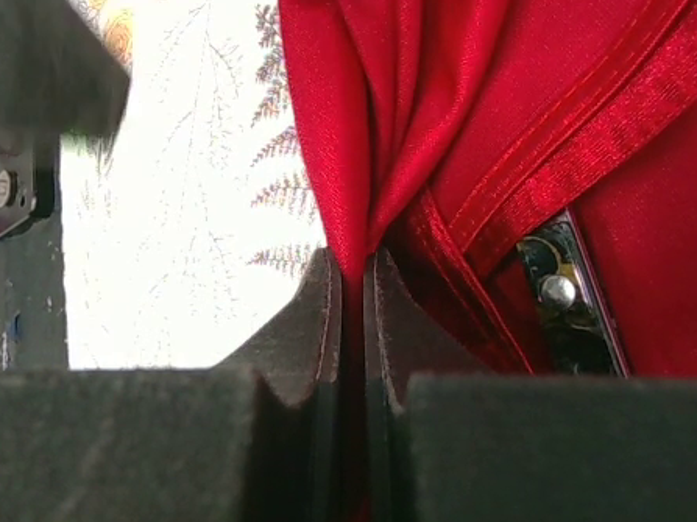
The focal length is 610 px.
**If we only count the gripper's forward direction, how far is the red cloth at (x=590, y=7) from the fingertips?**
That'd be 20 mm.

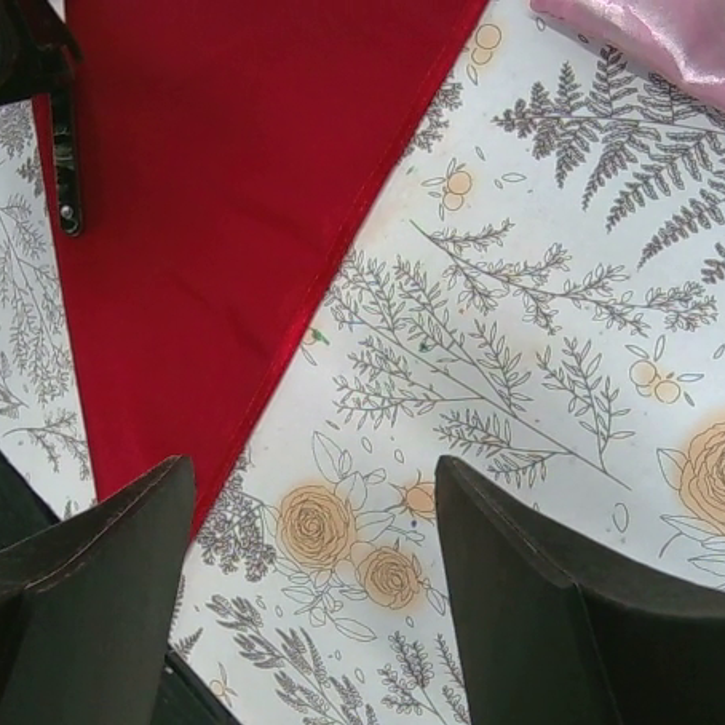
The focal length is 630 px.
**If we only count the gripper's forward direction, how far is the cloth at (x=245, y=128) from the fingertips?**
That'd be 214 mm.

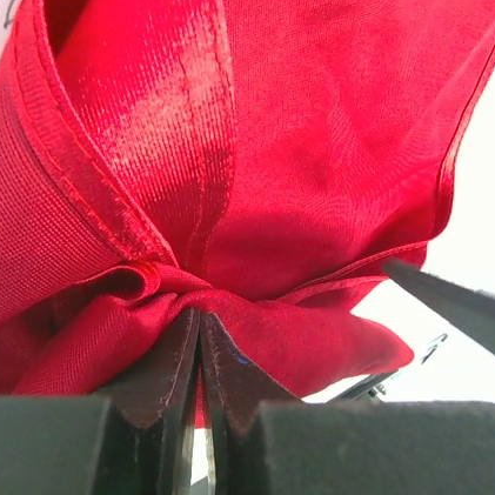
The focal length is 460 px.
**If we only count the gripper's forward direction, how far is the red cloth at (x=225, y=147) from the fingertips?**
That'd be 11 mm.

